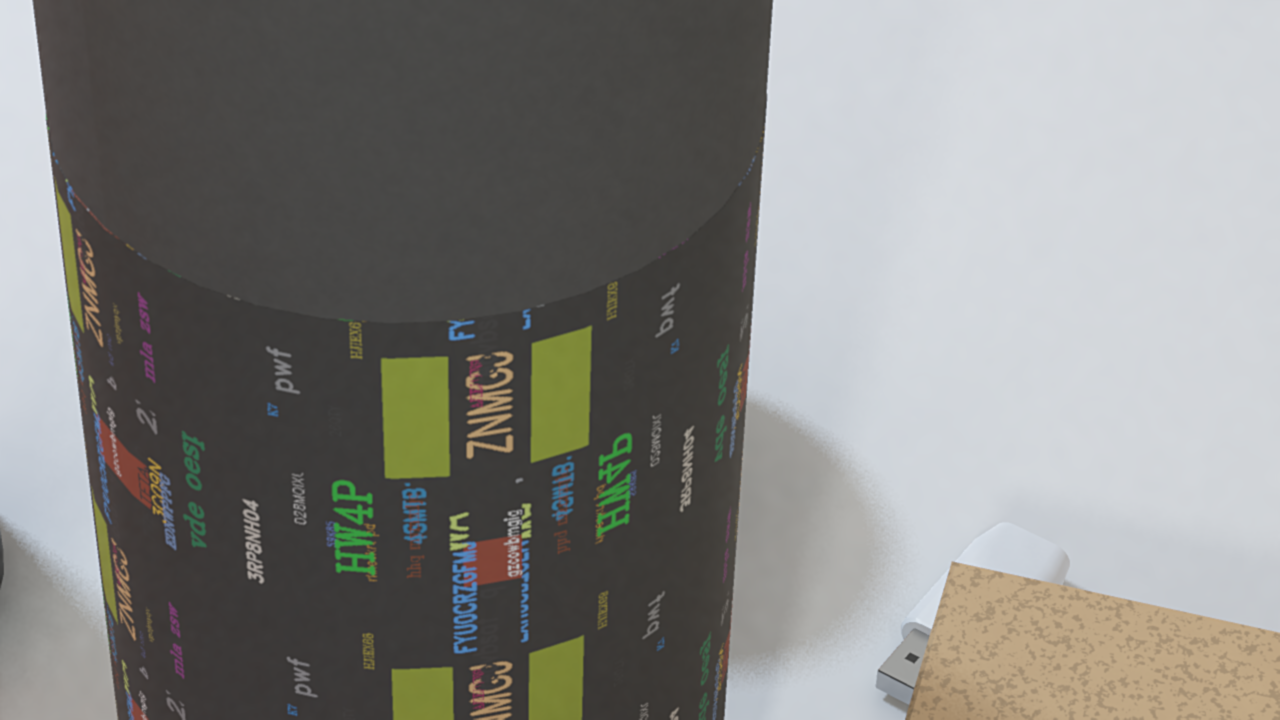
Question: What is the depth value of the spot at pixel (744,611) (inches)? Leave out the unit.
Answer: 21.3

Question: The spot at pixel (1027,572) further away than the spot at pixel (213,436)?
Answer: Yes

Question: checking depth order, the spot at pixel (857,424) or the spot at pixel (135,659) nearer the camera?
Answer: spot at pixel (135,659)

Question: The spot at pixel (857,424) is how far from the spot at pixel (213,436) (inches)? Leave out the unit.
Answer: 8.6

Question: How much is the distance from the spot at pixel (981,636) to the spot at pixel (1027,572) (inches)? Leave out the unit.
Answer: 3.1

Question: The spot at pixel (981,636) vs the spot at pixel (1013,548), which is nearer the lens?
Answer: spot at pixel (981,636)

